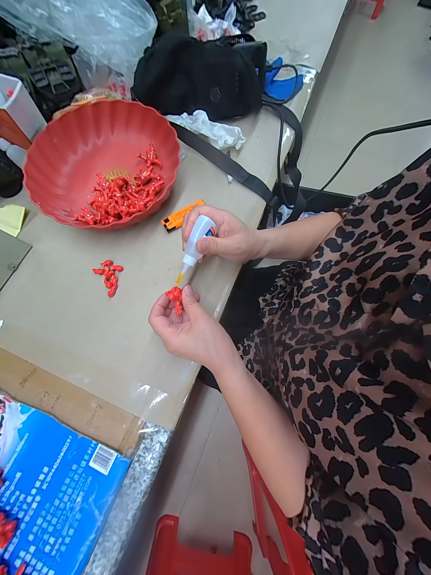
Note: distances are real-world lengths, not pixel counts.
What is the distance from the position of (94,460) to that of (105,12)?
2.016ft

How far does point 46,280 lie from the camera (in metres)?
0.29

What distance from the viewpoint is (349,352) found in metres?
0.18

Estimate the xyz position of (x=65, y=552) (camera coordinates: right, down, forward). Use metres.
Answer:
(-0.163, 0.287, 0.199)

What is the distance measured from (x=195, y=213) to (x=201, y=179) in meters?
0.17

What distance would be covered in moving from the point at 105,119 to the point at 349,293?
1.626 feet

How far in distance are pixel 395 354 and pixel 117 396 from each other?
301mm

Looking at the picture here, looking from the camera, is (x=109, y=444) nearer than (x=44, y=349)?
Yes

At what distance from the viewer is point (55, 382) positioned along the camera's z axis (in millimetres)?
251

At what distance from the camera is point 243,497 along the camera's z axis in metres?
0.88

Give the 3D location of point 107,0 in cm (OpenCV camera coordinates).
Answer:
(-15.4, -40.9, 26.2)

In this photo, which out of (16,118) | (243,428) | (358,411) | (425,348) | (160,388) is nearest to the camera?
(425,348)

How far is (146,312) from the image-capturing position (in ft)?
0.91

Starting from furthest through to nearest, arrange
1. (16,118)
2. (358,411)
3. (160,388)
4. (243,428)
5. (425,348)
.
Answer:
(16,118) → (160,388) → (243,428) → (358,411) → (425,348)

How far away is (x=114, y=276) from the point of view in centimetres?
28.7

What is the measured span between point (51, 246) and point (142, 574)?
1.28 m

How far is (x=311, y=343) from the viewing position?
0.21 metres

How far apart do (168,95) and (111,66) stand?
0.10 m

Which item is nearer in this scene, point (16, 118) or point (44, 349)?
point (44, 349)

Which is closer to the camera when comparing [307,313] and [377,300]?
[377,300]

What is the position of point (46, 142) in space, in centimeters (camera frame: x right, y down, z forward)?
(-29.7, -25.5, 32.2)

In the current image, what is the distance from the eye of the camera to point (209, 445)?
870 millimetres

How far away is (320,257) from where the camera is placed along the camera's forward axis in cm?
23.9
